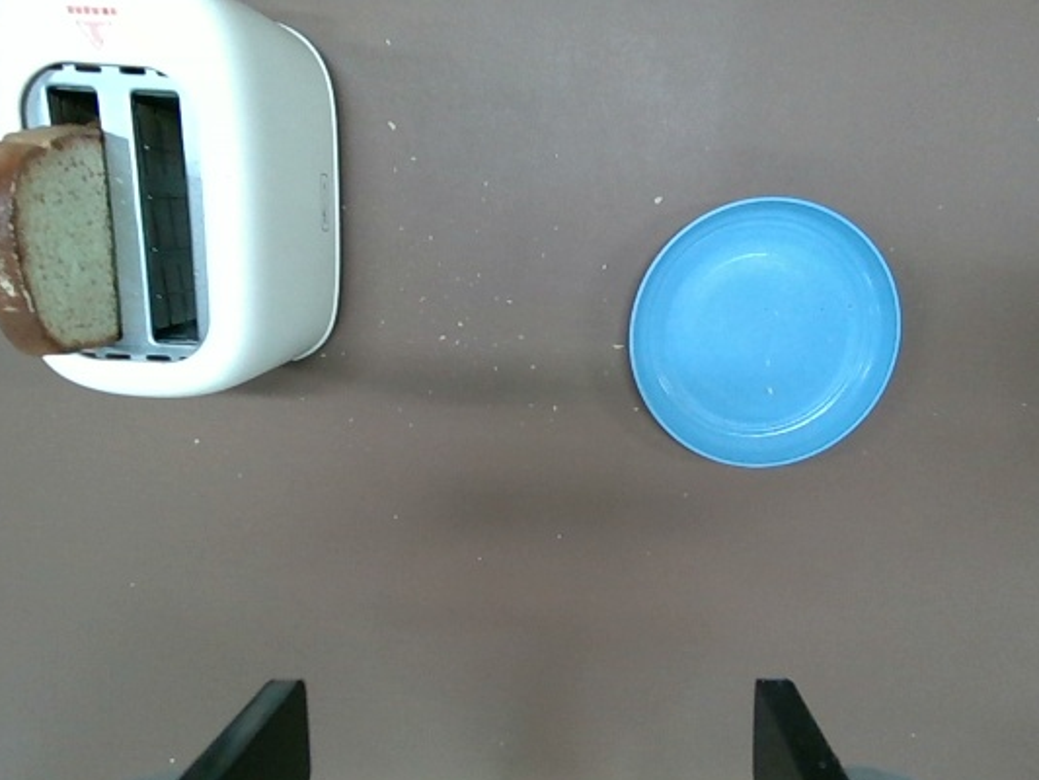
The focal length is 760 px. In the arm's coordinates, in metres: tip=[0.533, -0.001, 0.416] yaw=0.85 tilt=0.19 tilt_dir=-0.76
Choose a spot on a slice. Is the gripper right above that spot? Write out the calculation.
Slice: pixel (36, 186)
Going straight down, the gripper lands at: (571, 336)
Offset right in the image ≈ -0.235 m
Offset up in the image ≈ 0.113 m
Image right, in the arm's axes = (cos(yaw), sin(yaw)) = (cos(0.85), sin(0.85)) = (0.660, 0.751)
Image up, in the arm's axes = (-sin(yaw), cos(yaw)) = (-0.751, 0.660)
Move = offset right × image right + offset up × image up = -0.235 × (0.660, 0.751) + 0.113 × (-0.751, 0.660) = (-0.240, -0.102) m
Target = tip + move = (0.533, -0.001) + (-0.240, -0.102) = (0.293, -0.103) m
Length of the move = √((-0.240)² + (-0.102)²) = 0.261 m
Lined up (within 0.02 m)? 0.261 ≥ 0.02, so no
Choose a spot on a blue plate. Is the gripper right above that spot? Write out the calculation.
Blue plate: pixel (767, 305)
Going straight down, the gripper lands at: (571, 336)
Offset right in the image ≈ 0.145 m
Offset up in the image ≈ 0.022 m
Image right, in the arm's axes = (cos(yaw), sin(yaw)) = (cos(0.85), sin(0.85)) = (0.660, 0.751)
Image up, in the arm's axes = (-sin(yaw), cos(yaw)) = (-0.751, 0.660)
Move = offset right × image right + offset up × image up = 0.145 × (0.660, 0.751) + 0.022 × (-0.751, 0.660) = (0.079, 0.123) m
Target = tip + move = (0.533, -0.001) + (0.079, 0.123) = (0.612, 0.122) m
Length of the move = √(0.079² + 0.123²) = 0.146 m
Lined up (within 0.02 m)? 0.146 ≥ 0.02, so no
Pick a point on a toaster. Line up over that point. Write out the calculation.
Toaster: pixel (209, 98)
Going straight down, the gripper lands at: (571, 336)
Offset right in the image ≈ -0.176 m
Offset up in the image ≈ 0.155 m
Image right, in the arm's axes = (cos(yaw), sin(yaw)) = (cos(0.85), sin(0.85)) = (0.660, 0.751)
Image up, in the arm's axes = (-sin(yaw), cos(yaw)) = (-0.751, 0.660)
Move = offset right × image right + offset up × image up = -0.176 × (0.660, 0.751) + 0.155 × (-0.751, 0.660) = (-0.233, -0.030) m
Target = tip + move = (0.533, -0.001) + (-0.233, -0.030) = (0.300, -0.031) m
Length of the move = √((-0.233)² + (-0.030)²) = 0.235 m
Lined up to begin with (within 0.02 m)? 0.235 ≥ 0.02, so no
